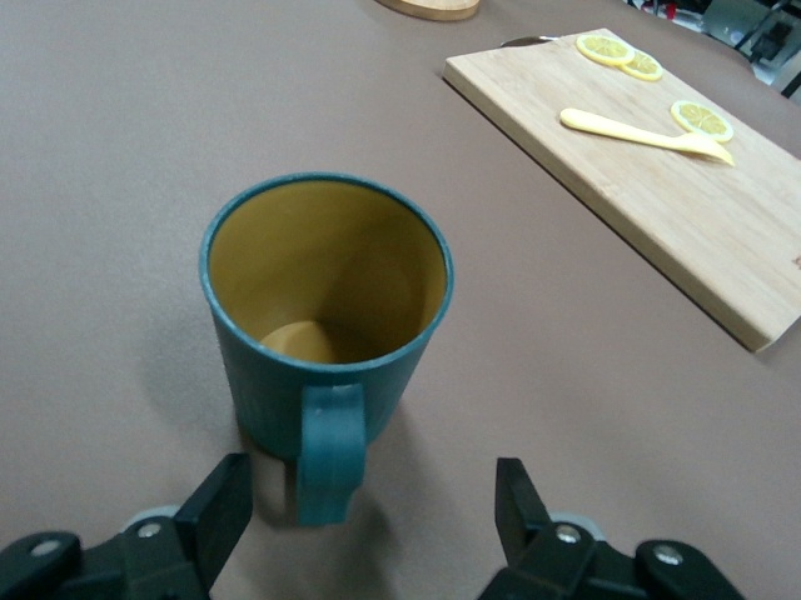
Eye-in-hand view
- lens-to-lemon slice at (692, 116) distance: 17.4 inches
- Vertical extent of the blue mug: 3.8 inches
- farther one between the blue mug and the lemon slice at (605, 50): the lemon slice
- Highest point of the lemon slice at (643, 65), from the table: 0.7 inches
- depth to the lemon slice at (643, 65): 19.1 inches
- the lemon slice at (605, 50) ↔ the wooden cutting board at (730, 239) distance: 9.8 inches
